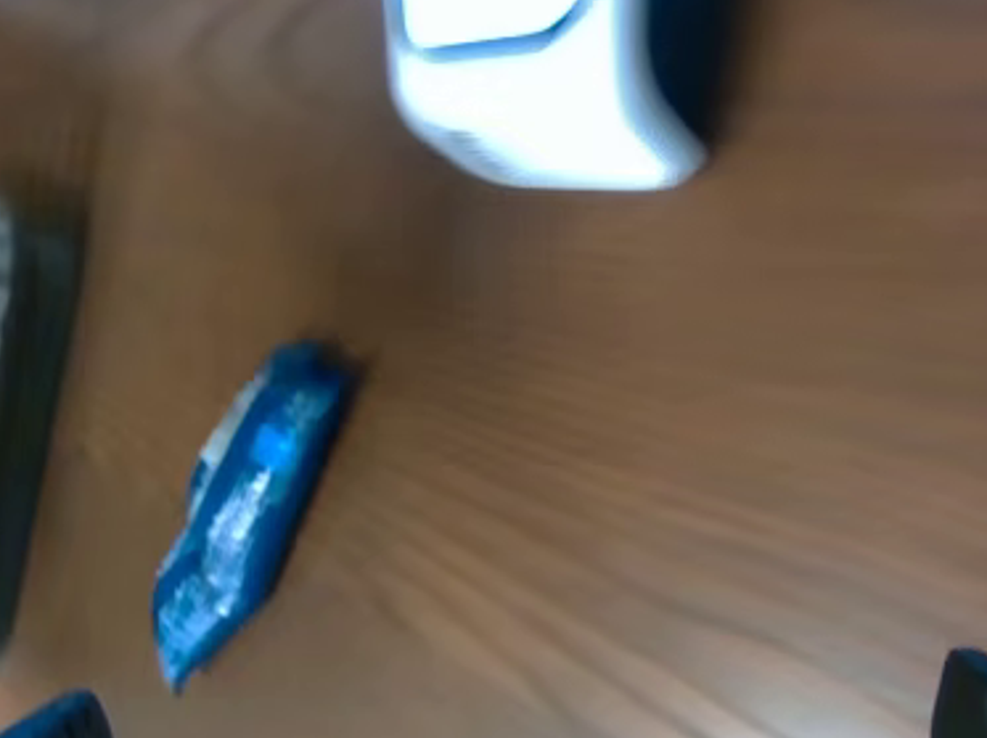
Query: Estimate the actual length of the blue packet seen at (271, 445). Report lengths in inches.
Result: 7.1
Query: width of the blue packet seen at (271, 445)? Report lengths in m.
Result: 0.050
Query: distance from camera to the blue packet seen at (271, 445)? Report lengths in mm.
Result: 367
